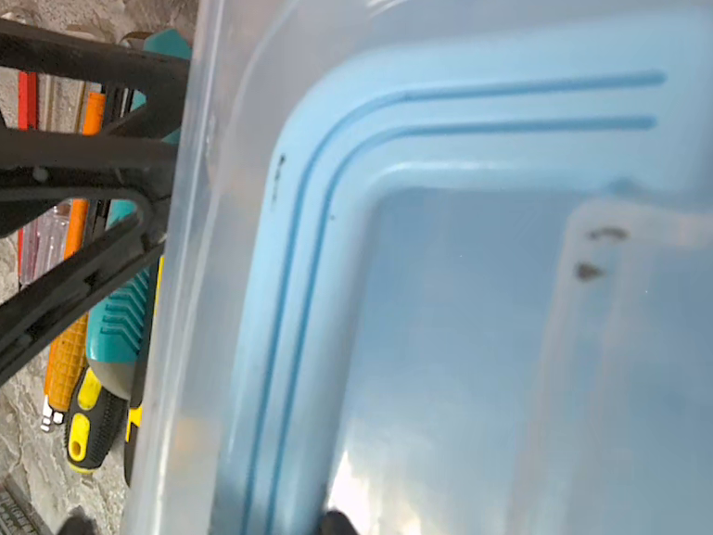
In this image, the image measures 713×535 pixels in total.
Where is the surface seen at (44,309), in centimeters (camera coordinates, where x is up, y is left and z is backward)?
(-0.8, 6.3, -11.6)

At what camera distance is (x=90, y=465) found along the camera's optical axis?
0.289 meters

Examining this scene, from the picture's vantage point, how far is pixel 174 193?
0.428 ft

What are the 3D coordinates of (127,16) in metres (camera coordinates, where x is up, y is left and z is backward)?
(0.119, 0.115, -0.288)

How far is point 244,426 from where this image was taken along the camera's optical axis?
0.345 feet

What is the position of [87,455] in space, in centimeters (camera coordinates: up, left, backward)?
(-8.5, 12.9, -28.6)

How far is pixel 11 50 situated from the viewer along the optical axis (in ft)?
0.472

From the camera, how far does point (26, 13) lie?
33.4cm

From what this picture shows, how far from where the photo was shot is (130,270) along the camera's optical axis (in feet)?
0.410

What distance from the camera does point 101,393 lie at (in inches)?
10.99

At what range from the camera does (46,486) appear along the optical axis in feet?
1.113

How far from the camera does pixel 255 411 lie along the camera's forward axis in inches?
4.11
